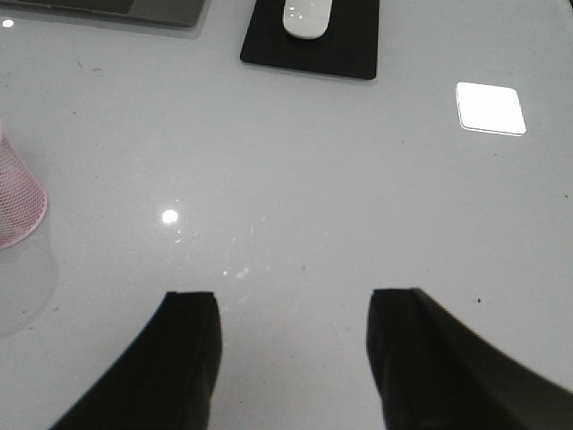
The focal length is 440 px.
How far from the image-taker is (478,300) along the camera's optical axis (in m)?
0.378

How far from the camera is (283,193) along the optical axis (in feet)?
1.397

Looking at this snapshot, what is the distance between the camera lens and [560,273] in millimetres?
397

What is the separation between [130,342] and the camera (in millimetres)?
341

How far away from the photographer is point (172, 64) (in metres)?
0.516

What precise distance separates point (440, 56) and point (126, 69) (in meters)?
0.381

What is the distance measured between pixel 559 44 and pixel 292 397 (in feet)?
1.861

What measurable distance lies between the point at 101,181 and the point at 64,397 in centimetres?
19.0

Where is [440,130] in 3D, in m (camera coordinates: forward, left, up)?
(0.486, -0.171, 0.081)

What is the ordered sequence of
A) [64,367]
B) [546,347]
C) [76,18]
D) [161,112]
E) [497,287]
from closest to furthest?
1. [64,367]
2. [546,347]
3. [497,287]
4. [161,112]
5. [76,18]

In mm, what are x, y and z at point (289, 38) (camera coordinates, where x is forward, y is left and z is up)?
(554, -7, 208)

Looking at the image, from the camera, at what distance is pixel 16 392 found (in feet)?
1.038

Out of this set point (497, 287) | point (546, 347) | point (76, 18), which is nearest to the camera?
point (546, 347)

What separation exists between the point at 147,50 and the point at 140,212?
0.748 feet

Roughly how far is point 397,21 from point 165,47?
306mm

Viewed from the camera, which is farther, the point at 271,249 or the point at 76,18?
the point at 76,18

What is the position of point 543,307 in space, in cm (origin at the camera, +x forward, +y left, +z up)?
(37.8, -22.0, -8.7)

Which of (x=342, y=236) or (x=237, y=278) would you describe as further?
(x=342, y=236)

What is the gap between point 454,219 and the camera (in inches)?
16.60

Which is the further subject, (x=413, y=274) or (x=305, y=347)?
(x=413, y=274)

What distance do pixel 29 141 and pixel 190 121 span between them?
6.17 inches

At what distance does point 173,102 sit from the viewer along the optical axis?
483 mm

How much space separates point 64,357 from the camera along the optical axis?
33.1 centimetres
